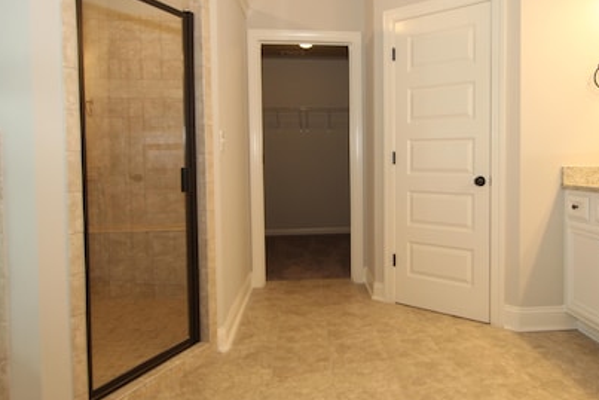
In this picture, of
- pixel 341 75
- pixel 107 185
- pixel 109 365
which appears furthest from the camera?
pixel 341 75

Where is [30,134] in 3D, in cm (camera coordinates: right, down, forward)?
(-94, -24, 156)

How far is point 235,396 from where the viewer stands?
2.00 metres

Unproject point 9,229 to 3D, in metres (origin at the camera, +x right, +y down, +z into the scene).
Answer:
(-1.01, 0.09, 1.59)

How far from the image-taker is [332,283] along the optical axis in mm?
3673

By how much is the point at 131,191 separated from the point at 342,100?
3813 mm

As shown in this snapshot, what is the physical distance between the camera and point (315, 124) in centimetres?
595

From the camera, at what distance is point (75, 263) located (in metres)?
1.69

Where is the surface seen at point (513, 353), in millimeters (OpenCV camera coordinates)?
(1213, 855, 2213)

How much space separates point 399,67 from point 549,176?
4.14 feet

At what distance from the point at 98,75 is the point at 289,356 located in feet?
6.55

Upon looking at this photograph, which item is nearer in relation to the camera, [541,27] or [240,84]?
[541,27]

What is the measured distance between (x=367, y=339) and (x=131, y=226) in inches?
69.9

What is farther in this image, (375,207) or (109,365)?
(375,207)

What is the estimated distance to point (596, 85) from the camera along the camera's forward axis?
229 cm

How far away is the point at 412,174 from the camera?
2.87 m

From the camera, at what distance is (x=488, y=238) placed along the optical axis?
2.54 meters

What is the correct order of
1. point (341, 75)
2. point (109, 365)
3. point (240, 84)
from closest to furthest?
point (109, 365) → point (240, 84) → point (341, 75)

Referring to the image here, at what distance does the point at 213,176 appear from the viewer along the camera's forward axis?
2.34 meters

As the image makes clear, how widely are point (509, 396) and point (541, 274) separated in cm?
95

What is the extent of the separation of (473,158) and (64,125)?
223cm

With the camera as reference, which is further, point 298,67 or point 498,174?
point 298,67

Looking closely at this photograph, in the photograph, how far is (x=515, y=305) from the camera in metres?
2.48
